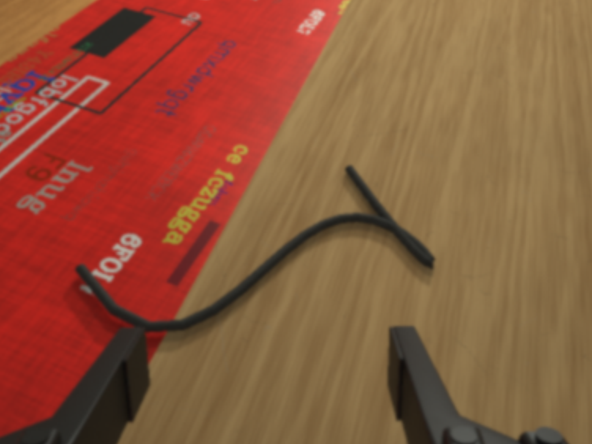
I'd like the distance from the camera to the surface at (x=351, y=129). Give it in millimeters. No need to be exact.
Looks like 321 mm.
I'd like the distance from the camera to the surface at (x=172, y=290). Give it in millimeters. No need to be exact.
Looks like 242 mm.
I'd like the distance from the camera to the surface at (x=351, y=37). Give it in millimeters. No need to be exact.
Looks like 391 mm.
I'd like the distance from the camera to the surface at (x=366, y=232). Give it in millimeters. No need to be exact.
Looks like 269 mm.
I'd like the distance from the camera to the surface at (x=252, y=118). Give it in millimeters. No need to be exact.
Looks like 325 mm.
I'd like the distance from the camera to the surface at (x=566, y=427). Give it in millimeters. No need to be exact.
Looks like 209 mm.
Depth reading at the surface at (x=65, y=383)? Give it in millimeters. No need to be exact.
Maybe 212 mm.
